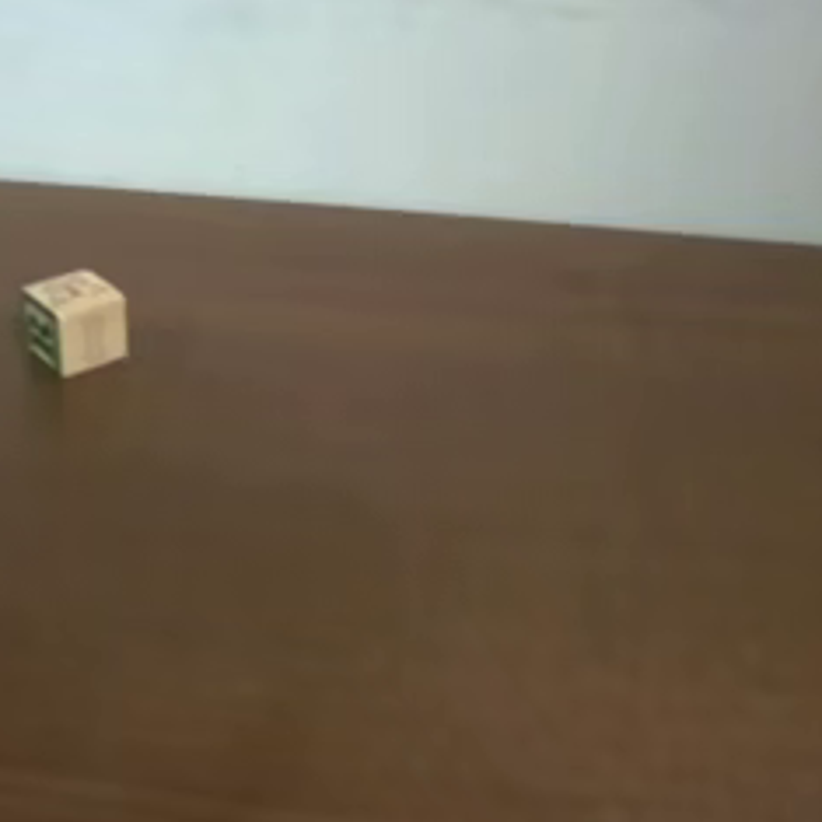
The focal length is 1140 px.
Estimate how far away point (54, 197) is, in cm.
62.3
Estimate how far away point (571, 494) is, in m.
0.42
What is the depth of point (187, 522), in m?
0.39
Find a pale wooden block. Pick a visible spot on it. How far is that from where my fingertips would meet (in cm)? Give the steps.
Where the fingertips would meet: pixel (334, 756), depth ≈ 9.5 cm
Pale wooden block: pixel (71, 306), depth ≈ 45.5 cm
Forward = object depth − fingertip depth = 45.5 − 9.5 = 36.0 cm
Right of the fingertips ≈ -10.6 cm
Down from the fingertips ≈ -4.8 cm
Straight-line distance = √(forward² + right² + down²) = √(36.0² + (-10.6)² + (-4.8)²) = 37.8 cm
